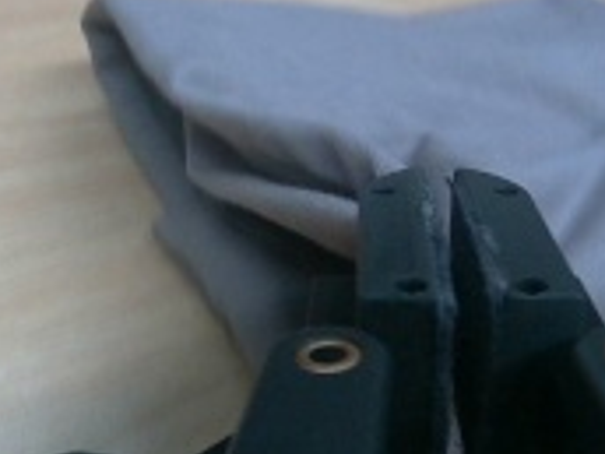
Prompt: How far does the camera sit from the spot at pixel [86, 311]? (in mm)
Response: 186 mm

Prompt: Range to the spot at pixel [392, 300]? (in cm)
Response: 7.9 cm

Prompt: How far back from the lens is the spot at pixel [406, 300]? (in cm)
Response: 7.8 cm

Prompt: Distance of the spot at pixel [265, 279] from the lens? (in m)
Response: 0.187 m

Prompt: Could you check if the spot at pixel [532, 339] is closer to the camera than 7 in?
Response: yes

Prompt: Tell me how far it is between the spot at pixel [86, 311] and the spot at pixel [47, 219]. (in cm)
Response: 2.9 cm

